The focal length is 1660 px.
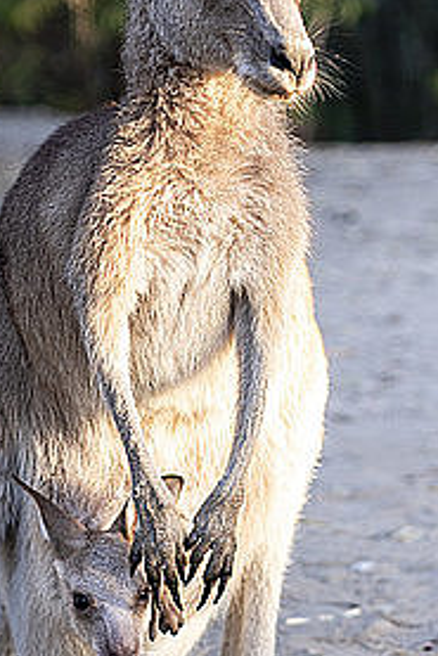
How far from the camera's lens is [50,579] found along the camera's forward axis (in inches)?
90.5

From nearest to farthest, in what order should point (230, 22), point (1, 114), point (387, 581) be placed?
point (230, 22)
point (387, 581)
point (1, 114)

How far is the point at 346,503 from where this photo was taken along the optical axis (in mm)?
3802

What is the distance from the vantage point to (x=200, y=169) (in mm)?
2239

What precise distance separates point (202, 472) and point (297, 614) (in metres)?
0.84

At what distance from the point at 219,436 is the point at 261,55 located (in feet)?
1.89

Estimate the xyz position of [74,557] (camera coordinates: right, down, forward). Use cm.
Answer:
(-20, 31, 227)

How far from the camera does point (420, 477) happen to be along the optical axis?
3.96 metres

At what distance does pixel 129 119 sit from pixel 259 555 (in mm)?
665

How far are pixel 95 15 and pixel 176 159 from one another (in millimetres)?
8220

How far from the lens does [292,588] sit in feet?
10.8

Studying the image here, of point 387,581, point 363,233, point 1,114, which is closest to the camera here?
point 387,581

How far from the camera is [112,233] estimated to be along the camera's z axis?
220 cm

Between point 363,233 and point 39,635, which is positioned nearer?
point 39,635

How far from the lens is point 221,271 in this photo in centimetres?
224

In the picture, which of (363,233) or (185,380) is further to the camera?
(363,233)

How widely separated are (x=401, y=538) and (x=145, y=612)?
4.42 feet

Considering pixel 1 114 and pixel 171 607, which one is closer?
pixel 171 607

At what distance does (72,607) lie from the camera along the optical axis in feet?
7.44

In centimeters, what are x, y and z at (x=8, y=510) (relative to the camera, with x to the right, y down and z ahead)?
(-30, 26, 236)

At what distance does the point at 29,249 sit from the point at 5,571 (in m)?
0.47

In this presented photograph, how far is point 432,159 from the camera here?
887cm

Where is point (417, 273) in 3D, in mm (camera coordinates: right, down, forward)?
(737, -202, 6161)
